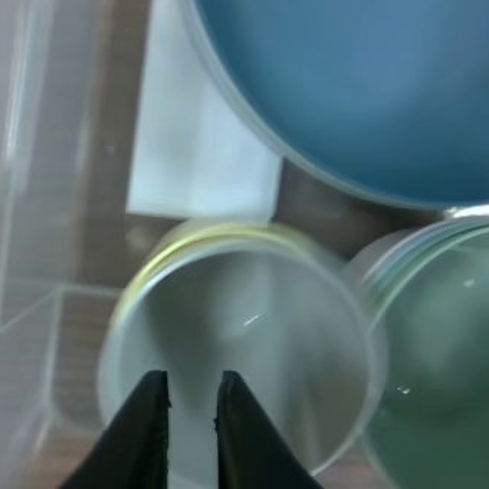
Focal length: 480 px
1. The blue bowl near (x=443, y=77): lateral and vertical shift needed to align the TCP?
11.5 cm right / 3.6 cm up
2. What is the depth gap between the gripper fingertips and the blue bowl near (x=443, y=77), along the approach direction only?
16.0 cm
